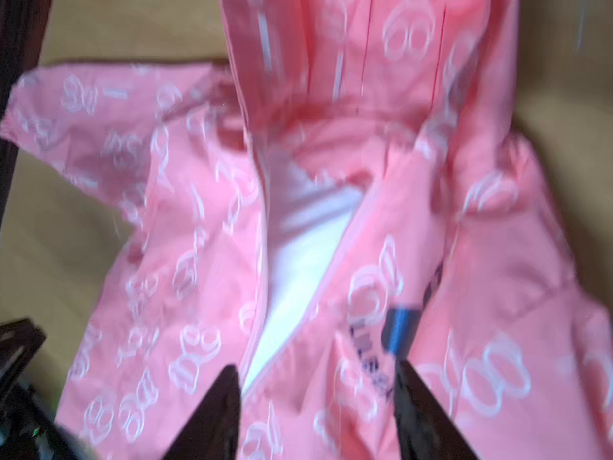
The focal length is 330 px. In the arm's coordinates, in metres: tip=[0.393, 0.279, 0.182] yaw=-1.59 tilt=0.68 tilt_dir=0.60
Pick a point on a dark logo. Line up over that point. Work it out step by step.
Dark logo: pixel (371, 359)
Spot straight below the gripper: (391, 291)
Offset right in the image ≈ -0.016 m
Offset up in the image ≈ -0.046 m
Image right, in the arm's axes = (cos(yaw), sin(yaw)) = (cos(-1.59), sin(-1.59)) = (-0.019, -1.000)
Image up, in the arm's axes = (-sin(yaw), cos(yaw)) = (1.000, -0.019)
Move = offset right × image right + offset up × image up = -0.016 × (-0.019, -1.000) + (-0.046) × (1.000, -0.019) = (-0.046, 0.017) m
Target = tip + move = (0.393, 0.279) + (-0.046, 0.017) = (0.347, 0.296) m
Distance to move = √((-0.046)² + 0.017²) = 0.049 m
Already lined up (within 0.02 m)? 0.049 ≥ 0.02, so no
